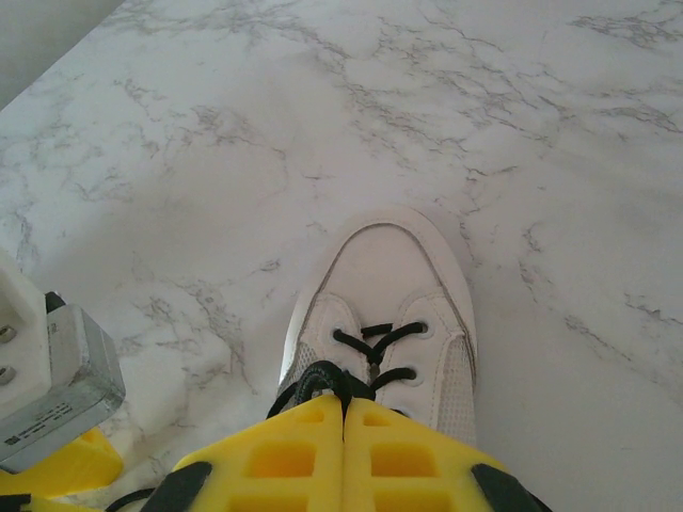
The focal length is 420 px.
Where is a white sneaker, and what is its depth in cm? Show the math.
Location: (390, 285)
Endpoints: (303, 289), (475, 336)
Apparent span = √((475 − 303)² + (336 − 289)²) = 178 px
True span ≈ 7.7 cm
Distance = focal length × true span ÷ apparent span = 420 × 7.7 ÷ 178 = 18.2 cm
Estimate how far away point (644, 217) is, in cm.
21.2
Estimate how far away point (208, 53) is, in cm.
42.0
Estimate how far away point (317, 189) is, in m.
0.285
